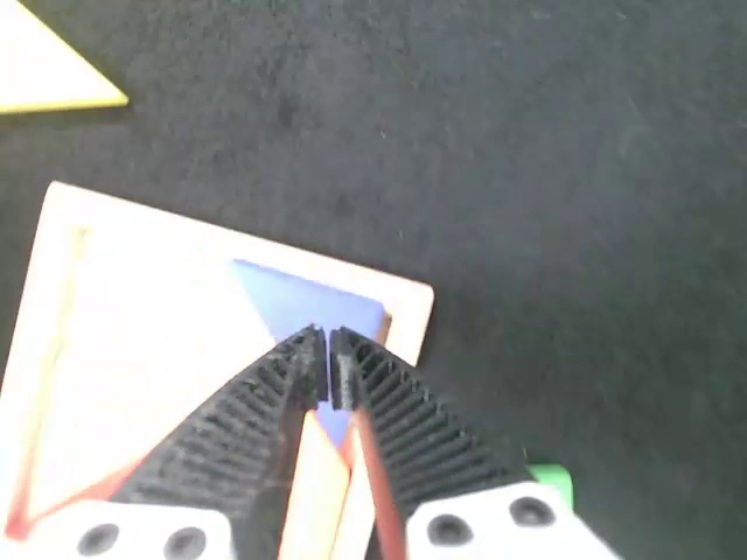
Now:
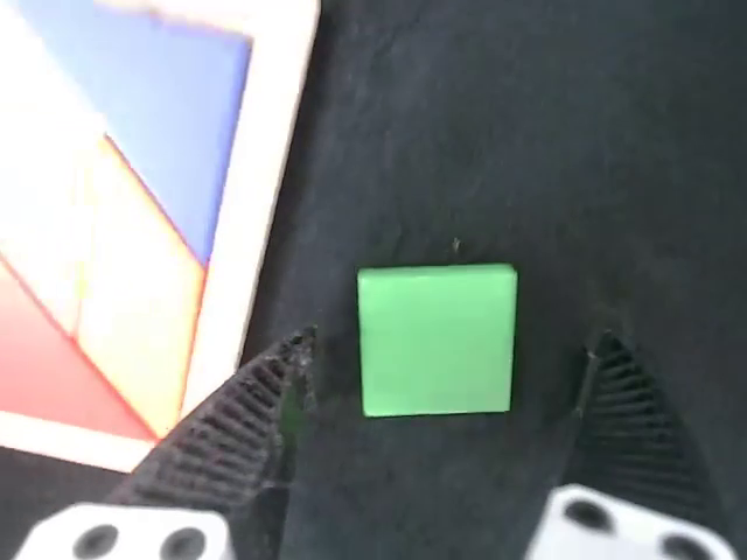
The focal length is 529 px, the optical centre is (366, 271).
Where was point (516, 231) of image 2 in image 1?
[564, 434]
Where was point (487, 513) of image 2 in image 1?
out of view
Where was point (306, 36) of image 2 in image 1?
[419, 313]
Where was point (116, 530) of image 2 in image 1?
on the gripper
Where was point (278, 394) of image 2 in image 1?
on the gripper
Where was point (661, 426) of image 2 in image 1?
on the gripper
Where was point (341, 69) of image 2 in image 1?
[437, 326]
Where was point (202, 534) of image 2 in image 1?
on the gripper
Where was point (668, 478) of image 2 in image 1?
on the gripper
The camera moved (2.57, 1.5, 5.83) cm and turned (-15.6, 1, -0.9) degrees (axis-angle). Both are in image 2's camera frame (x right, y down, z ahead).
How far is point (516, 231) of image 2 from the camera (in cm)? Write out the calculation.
Match in image 1: (564, 434)
Lens distortion: small
With the camera's turn undone = (564, 434) rotated by (15.6, -1, 0.9) degrees = (544, 287)
Parallax in y = 287 - 231 = 56 px
Pixels from centre = 287 - 271 = 16 px
Depth = (focal length · move down - pixels from centre · move ahead) / parallax = (529 · 1.5 - 16 · 5.83) / 56 = (793.5 - 93.28) / 56 = 700.22 / 56 = 12.5 cm
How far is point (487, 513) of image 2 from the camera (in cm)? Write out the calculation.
Match in image 1: out of view, so can't triangulate
Depth ≈ 15.3 cm
